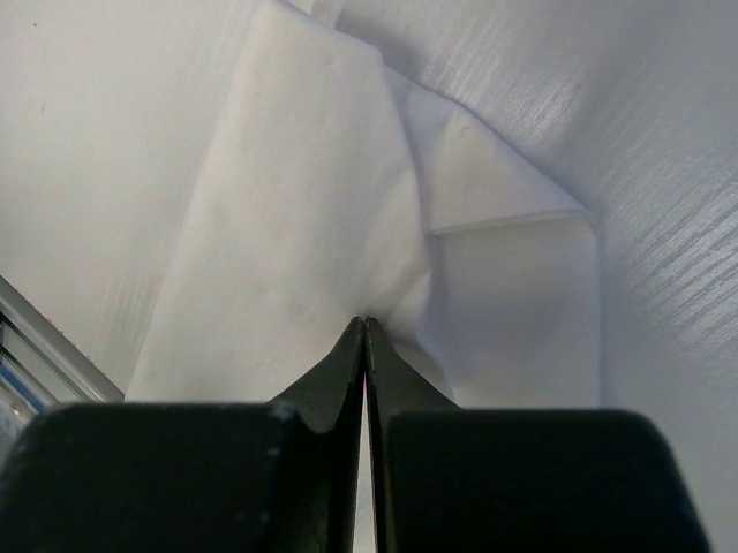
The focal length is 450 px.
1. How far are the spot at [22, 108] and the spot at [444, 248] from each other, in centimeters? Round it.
19 cm
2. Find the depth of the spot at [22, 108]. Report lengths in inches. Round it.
8 in
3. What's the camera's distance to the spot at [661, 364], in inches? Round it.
5 in
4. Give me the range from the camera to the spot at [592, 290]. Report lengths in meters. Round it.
0.12 m
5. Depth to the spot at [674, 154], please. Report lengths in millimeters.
98 mm
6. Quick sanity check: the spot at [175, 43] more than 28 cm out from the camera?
no
